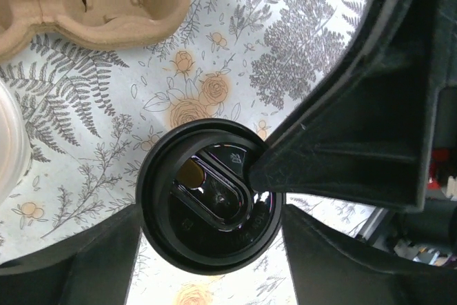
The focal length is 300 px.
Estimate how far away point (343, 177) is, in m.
0.144
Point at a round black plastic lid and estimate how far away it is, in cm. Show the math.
Position in the image: (212, 220)
Edge pixels: (183, 126), (233, 270)
Size in pixels = √((233 − 183)² + (270 − 126)²) = 152 px
Real size ≈ 8.3 cm
Distance from the camera = focal length × real size ÷ size in pixels = 300 × 8.3 ÷ 152 = 16.4 cm
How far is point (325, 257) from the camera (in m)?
0.093
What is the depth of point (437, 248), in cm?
33.5
